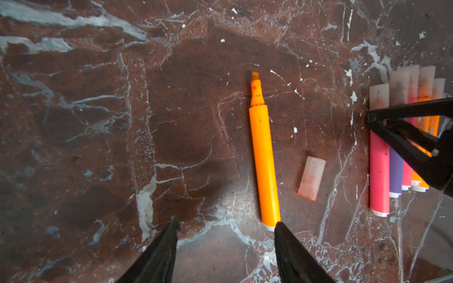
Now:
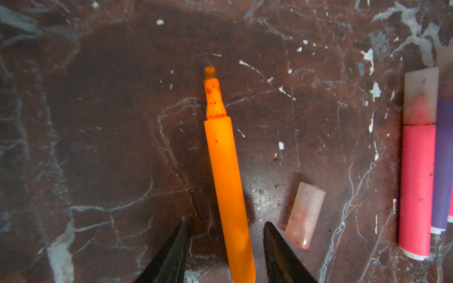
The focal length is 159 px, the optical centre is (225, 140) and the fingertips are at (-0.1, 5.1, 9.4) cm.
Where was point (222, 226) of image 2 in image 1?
[258, 182]
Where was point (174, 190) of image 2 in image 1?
[225, 156]
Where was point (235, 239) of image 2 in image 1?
[267, 190]
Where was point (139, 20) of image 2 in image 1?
[210, 38]
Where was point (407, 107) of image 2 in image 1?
[371, 109]
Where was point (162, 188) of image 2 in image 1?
[218, 154]
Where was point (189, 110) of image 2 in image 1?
[237, 100]
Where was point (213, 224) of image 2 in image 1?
[250, 184]
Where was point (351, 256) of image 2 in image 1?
[340, 215]
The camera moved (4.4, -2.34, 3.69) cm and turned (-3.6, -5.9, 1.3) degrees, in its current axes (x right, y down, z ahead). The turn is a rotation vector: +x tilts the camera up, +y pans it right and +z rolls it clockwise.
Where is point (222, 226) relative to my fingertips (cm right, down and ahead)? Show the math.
Same point in image 1: (258, 182)
Lens distortion: small
With the camera's turn undone = (258, 182) rotated by (3.6, 5.9, -1.3) degrees = (276, 172)
Parallax in x = 276 - 222 = 54 px
Pixels from centre = 276 - 225 = 51 px
Depth = (focal length * move right - pixels from centre * move ahead) / parallax = (159 * 4.4 - 51 * 3.69) / 54 = (699.6 - 188.19) / 54 = 511.41 / 54 = 9.5 cm
Right of the camera ~ -0.2 cm
Down from the camera ~ 4.8 cm
From the fingertips = (right, down, depth) - fingertips = (-0.2, 4.8, 9.5) - (-0.1, 5.1, 9.4) = (-0.1, -0.3, 0.1) cm
Between the fingers? yes
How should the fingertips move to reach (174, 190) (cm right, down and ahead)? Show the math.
Same point in image 1: (225, 156)
Lens distortion: small
With the camera's turn undone = (225, 156) rotated by (3.6, 5.9, -1.3) degrees = (242, 146)
Parallax in x = 242 - 174 = 68 px
Pixels from centre = 242 - 225 = 17 px
Depth = (focal length * move right - pixels from centre * move ahead) / parallax = (159 * 4.4 - 17 * 3.69) / 68 = (699.6 - 62.73) / 68 = 636.87 / 68 = 9.4 cm
Right of the camera ~ -3.0 cm
Down from the camera ~ 2.7 cm
From the fingertips = (right, down, depth) - fingertips = (-3.0, 2.7, 9.4) - (-0.1, 5.1, 9.4) = (-2.9, -2.4, 0.0) cm
Between the fingers? no
